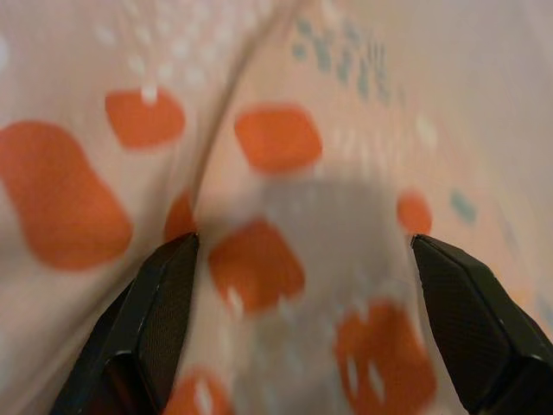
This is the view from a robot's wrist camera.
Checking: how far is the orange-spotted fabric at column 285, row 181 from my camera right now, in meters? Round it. 0.12 m
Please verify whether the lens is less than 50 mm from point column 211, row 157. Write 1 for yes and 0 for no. 0
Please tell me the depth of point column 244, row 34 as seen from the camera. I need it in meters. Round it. 0.12 m
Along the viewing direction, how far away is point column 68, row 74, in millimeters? 89 mm
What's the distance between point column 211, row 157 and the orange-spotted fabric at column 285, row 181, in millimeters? 26 mm
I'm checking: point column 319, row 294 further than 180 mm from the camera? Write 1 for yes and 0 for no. 0
